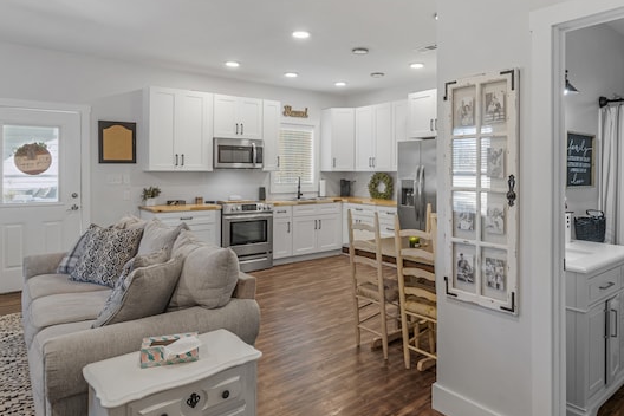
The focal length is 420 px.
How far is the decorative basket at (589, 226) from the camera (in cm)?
349.0
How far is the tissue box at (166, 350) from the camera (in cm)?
165.2
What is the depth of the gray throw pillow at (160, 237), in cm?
296.3
